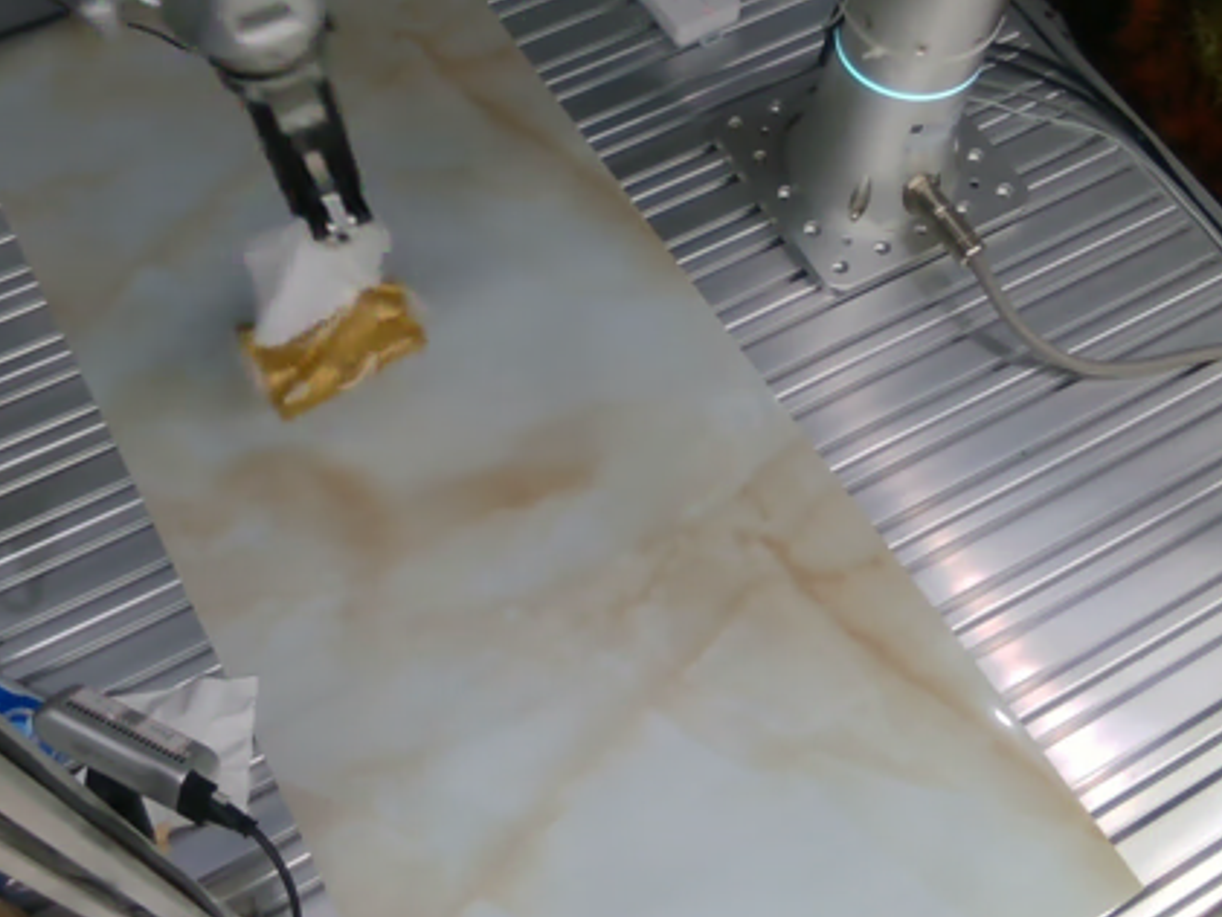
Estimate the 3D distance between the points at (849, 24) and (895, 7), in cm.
5.9
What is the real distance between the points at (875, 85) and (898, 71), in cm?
2.7
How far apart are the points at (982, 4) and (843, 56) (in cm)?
12.5
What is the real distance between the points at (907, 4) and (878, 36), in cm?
4.3
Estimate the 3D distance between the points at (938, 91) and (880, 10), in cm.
9.8
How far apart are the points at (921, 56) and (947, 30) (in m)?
0.031
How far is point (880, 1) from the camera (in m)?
1.020
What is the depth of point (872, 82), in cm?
108.5
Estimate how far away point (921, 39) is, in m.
1.029
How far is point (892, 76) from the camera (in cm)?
107.0
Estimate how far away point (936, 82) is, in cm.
107.4
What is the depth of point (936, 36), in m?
1.025
